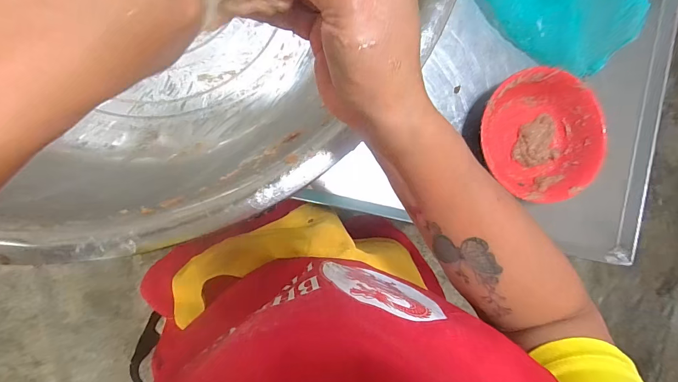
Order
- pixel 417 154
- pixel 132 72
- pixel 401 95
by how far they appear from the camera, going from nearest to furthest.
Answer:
1. pixel 132 72
2. pixel 401 95
3. pixel 417 154

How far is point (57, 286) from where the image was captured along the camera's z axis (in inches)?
45.23

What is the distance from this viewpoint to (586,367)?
23.6 cm

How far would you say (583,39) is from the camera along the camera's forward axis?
0.510 metres

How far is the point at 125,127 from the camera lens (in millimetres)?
452

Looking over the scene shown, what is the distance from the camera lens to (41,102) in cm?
12.9

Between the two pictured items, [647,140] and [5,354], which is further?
[5,354]

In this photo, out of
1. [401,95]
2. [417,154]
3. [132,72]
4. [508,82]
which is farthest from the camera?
[508,82]

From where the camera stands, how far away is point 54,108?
0.133 metres

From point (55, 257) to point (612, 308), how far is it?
5.810ft

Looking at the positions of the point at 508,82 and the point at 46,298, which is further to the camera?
the point at 46,298

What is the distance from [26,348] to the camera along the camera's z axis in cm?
113.9

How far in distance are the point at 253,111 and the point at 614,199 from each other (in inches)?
21.31

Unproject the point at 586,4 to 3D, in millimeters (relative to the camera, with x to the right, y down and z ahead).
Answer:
(336, -254, 496)

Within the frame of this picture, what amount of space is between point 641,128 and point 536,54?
0.678 ft

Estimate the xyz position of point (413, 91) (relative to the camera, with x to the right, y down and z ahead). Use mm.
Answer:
(39, -52, 191)

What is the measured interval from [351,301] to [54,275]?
4.300 ft

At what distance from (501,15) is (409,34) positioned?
1.375 ft

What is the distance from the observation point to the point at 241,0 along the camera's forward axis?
0.185 m

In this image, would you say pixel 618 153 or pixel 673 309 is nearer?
pixel 618 153

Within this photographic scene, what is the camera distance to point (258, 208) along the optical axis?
28.8cm

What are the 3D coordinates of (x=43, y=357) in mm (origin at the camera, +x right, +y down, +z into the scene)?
(-924, 520, 1142)

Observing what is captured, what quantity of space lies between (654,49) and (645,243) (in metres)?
1.430
